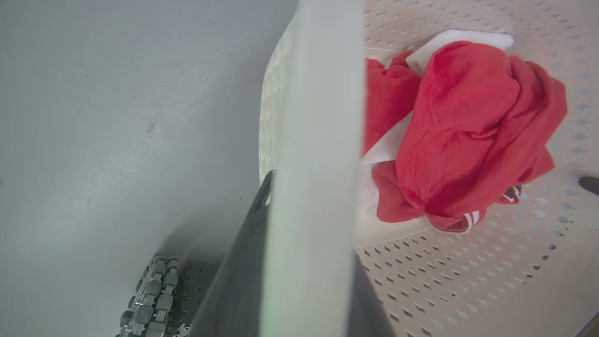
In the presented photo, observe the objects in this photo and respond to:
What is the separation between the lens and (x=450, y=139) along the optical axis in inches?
7.17

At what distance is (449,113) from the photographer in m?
0.169

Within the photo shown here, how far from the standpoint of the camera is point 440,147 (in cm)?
18.1

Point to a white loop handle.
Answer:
(314, 116)
